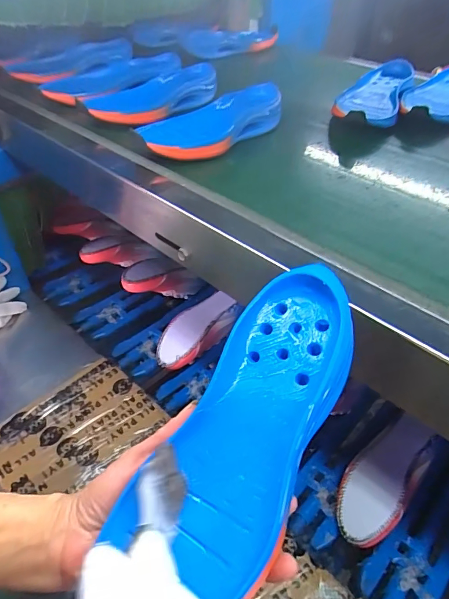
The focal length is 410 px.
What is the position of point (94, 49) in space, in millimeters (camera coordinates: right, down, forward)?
(-250, -482, 799)

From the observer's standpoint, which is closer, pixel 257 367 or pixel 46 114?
pixel 257 367

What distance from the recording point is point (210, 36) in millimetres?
912

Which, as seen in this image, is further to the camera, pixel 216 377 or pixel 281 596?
pixel 281 596

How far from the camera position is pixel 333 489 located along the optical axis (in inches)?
24.76

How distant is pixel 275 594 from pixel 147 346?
470mm

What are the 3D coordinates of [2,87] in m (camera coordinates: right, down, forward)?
(-0.390, -0.370, 0.725)

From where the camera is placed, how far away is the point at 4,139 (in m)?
0.741

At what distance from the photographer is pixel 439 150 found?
570 millimetres

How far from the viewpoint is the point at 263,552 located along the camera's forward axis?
0.784 feet

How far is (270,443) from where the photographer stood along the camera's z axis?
263 millimetres

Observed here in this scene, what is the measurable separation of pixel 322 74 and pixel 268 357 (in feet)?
2.199

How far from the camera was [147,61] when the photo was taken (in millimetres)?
736

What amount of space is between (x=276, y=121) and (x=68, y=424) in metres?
0.572

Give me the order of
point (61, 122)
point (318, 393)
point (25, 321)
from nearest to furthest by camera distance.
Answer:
point (318, 393) < point (61, 122) < point (25, 321)

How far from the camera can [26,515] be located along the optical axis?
283 millimetres

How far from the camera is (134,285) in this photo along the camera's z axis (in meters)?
0.812

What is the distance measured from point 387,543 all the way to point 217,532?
0.436 metres

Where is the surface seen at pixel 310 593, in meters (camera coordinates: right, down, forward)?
(0.106, 0.360, 0.508)

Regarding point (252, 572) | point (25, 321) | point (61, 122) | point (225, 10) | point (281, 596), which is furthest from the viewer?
point (225, 10)

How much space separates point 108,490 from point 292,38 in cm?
132.4

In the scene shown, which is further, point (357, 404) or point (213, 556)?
point (357, 404)
